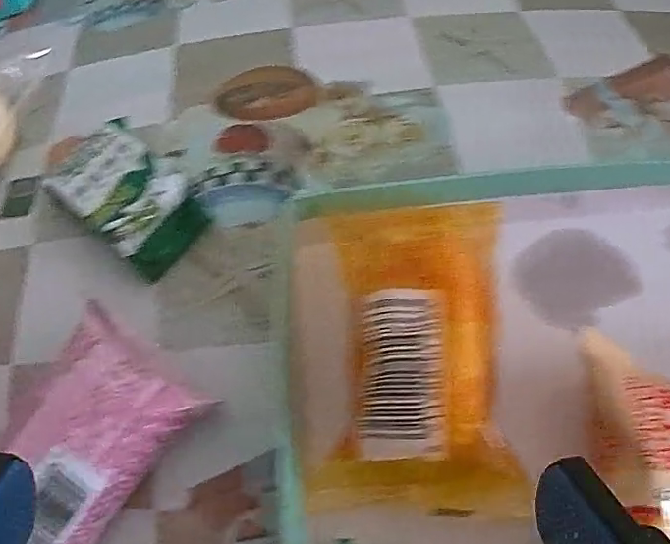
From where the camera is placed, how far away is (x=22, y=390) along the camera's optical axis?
221mm

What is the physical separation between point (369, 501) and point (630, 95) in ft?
0.783

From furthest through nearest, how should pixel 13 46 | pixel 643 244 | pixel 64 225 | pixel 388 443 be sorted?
pixel 13 46 → pixel 64 225 → pixel 643 244 → pixel 388 443

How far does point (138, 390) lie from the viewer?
19.1 cm

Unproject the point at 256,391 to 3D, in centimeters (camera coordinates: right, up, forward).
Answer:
(-2.8, -4.4, 21.8)

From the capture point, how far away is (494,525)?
179mm

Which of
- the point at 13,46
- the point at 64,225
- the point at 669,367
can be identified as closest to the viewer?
the point at 669,367

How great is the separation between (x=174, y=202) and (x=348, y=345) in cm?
9.0

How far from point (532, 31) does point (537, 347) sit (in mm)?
188

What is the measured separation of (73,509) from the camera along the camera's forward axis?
170 mm

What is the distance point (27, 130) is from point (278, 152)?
0.146 meters

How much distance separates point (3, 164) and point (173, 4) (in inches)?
5.73

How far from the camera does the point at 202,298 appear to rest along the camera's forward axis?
23.9 cm

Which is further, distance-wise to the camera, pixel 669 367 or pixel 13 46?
pixel 13 46

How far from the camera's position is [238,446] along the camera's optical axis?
20.8cm

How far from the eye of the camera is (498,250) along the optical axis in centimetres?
23.8

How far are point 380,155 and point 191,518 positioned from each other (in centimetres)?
17.2

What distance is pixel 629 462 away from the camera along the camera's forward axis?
0.509 feet

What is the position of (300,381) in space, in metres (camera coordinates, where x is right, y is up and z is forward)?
(-0.012, -0.039, 0.212)

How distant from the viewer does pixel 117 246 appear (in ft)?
0.744

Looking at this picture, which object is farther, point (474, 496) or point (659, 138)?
point (659, 138)

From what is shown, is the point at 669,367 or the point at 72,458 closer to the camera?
the point at 72,458

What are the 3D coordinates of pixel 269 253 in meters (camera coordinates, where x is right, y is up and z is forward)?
(-0.027, 0.007, 0.247)
